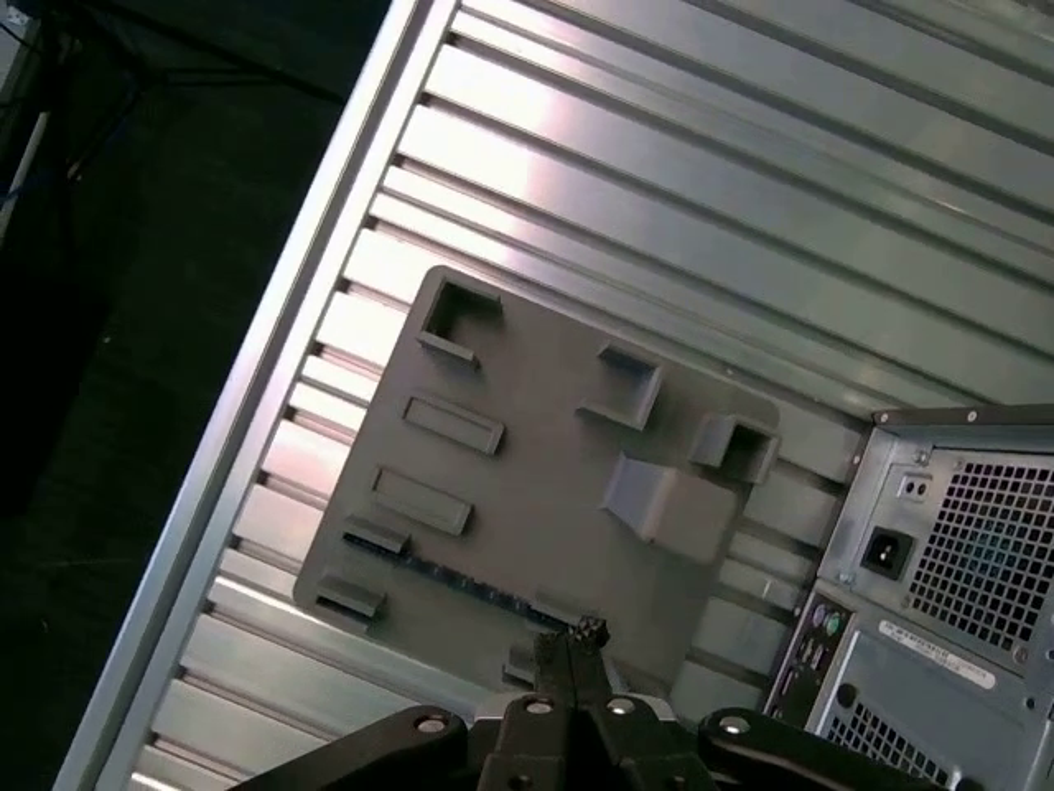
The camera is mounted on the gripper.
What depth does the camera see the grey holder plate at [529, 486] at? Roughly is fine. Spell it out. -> Three hundred sixty-six millimetres.
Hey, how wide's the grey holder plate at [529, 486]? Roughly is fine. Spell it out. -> Two hundred thirteen millimetres.
